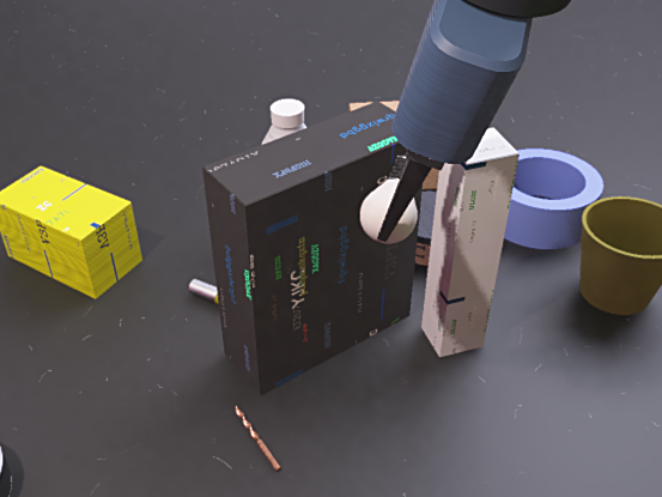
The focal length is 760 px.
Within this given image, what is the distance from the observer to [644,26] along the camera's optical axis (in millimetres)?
1164

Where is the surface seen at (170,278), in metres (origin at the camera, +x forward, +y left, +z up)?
(0.721, 0.155, -0.029)

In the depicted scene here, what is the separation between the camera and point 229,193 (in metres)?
0.50

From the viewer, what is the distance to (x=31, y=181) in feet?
2.37

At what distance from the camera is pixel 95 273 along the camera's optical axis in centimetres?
68.3

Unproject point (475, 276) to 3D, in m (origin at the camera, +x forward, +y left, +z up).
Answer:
(0.598, -0.111, -0.021)

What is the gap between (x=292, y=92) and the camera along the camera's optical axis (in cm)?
101.2

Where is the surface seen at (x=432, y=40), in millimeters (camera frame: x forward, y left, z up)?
(326, -43, 89)

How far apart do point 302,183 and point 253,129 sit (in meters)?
0.44

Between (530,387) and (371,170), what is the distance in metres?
0.23

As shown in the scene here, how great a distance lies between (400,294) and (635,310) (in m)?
0.21

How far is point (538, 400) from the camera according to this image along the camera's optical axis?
0.61m

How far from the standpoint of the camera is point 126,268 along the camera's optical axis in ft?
2.37

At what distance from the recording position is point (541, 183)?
819mm

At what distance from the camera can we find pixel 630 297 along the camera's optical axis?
0.67 metres

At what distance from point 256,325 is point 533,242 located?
1.064 feet
